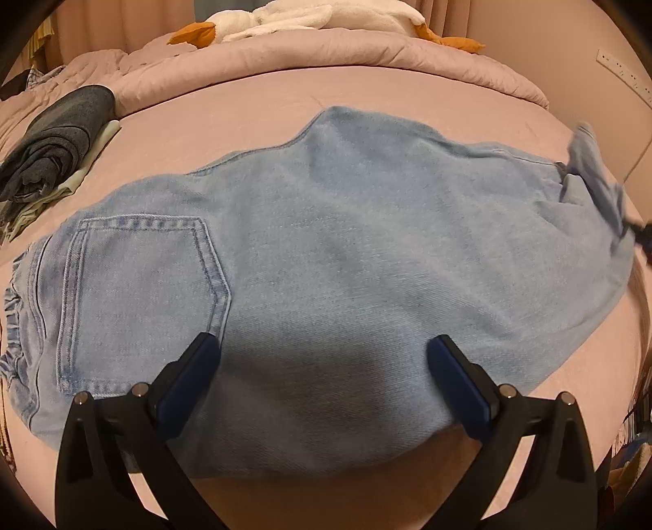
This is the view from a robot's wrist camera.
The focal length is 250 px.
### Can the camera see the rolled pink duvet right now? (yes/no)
yes

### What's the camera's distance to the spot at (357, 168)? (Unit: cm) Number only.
15.2

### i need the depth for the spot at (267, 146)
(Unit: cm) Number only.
19.4

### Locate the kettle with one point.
not in view

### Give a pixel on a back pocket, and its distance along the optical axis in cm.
(138, 294), 10.2 cm

